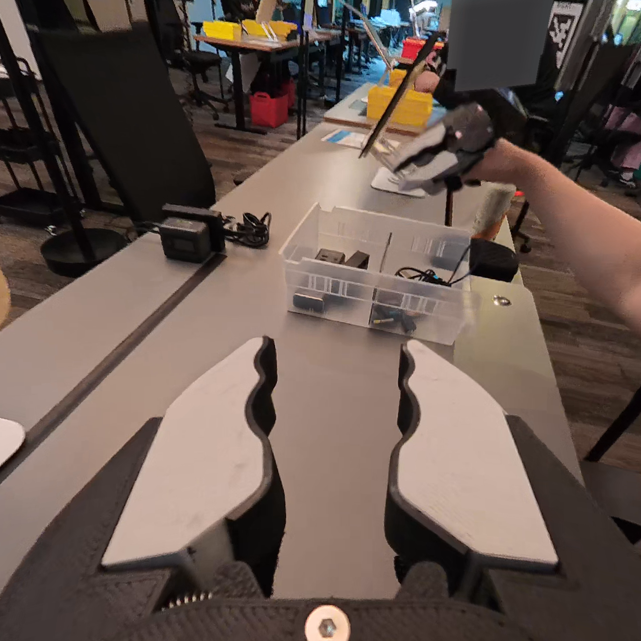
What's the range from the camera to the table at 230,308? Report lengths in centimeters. 60.8cm
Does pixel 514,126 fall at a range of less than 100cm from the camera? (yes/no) yes
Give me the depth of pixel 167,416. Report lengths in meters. 0.092m
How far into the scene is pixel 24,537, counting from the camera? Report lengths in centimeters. 31.5cm
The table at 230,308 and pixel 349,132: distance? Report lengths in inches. 54.8in
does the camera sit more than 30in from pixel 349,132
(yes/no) yes
